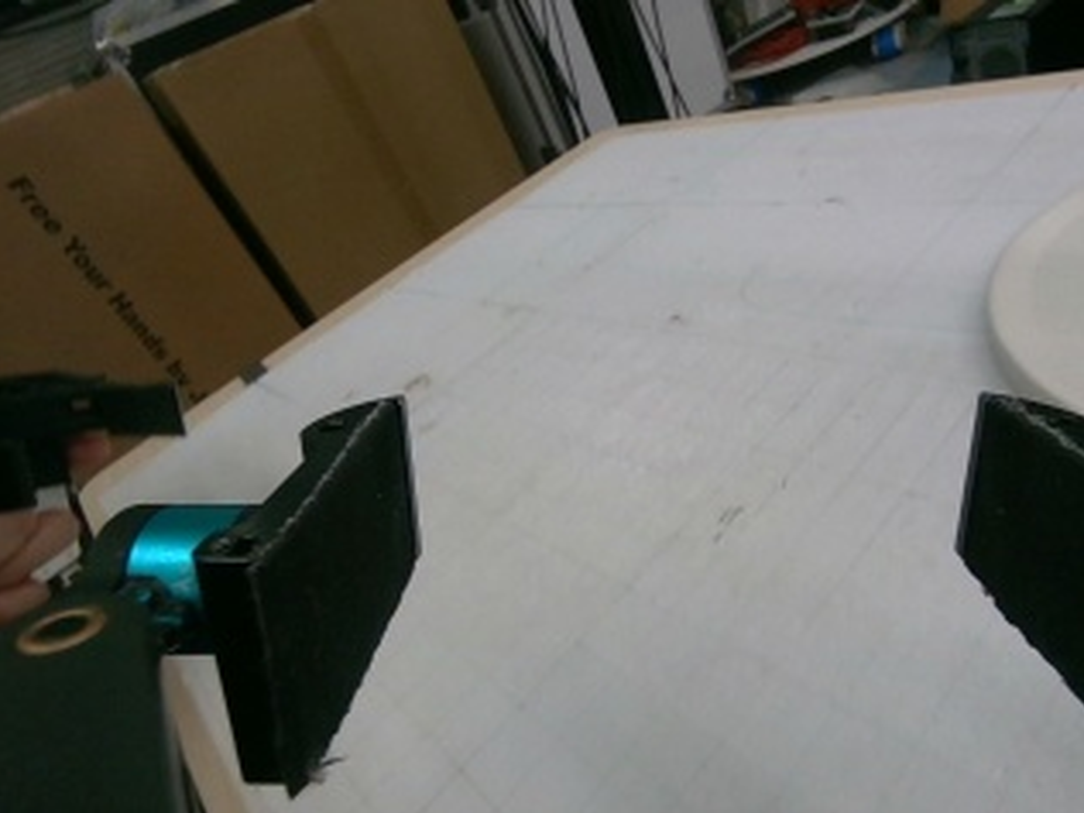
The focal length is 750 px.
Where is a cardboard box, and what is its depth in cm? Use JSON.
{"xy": [331, 111], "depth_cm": 181.9}
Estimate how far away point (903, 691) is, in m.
0.178
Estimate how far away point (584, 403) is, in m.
0.339
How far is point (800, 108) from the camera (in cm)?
55.0
